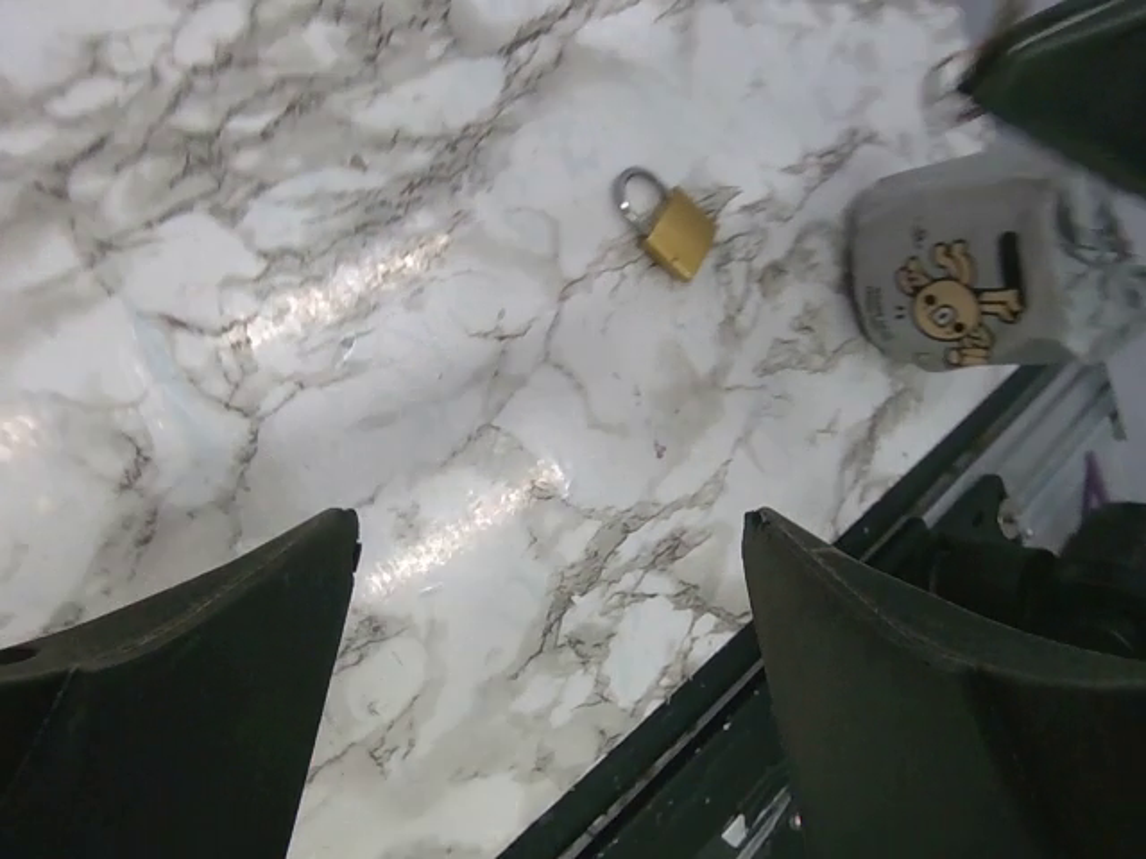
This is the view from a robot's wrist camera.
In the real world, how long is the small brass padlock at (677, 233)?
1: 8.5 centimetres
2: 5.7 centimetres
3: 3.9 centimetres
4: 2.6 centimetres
2
